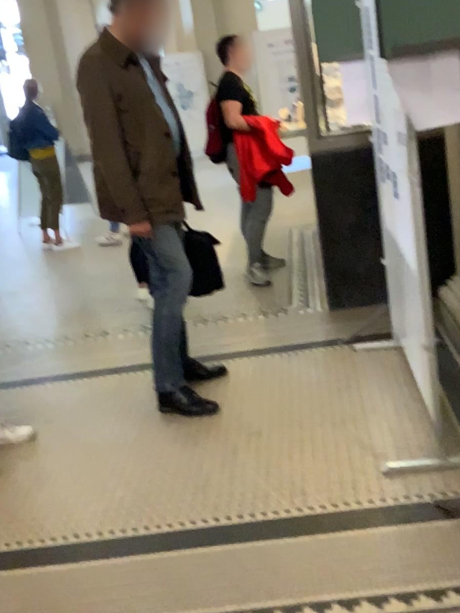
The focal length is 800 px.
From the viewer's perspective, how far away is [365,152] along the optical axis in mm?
4359

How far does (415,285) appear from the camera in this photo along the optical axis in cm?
312

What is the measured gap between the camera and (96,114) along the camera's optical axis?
343 cm

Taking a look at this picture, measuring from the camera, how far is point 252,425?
11.2 feet

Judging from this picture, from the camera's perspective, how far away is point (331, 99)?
12.9 feet

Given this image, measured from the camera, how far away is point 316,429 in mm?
3280

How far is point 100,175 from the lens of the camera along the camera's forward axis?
3.49m

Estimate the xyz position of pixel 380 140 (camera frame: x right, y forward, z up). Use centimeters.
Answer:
(49, 258, 54)

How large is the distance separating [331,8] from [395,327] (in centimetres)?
158

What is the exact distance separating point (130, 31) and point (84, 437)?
69.6 inches

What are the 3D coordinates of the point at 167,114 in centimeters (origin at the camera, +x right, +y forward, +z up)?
(-28, 360, 86)

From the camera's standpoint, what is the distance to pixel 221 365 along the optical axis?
4.19 metres

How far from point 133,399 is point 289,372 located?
0.77 m

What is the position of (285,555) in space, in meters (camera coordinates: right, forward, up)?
(0.17, 2.49, -0.76)

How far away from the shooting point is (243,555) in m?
2.52

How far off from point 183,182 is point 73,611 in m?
2.04
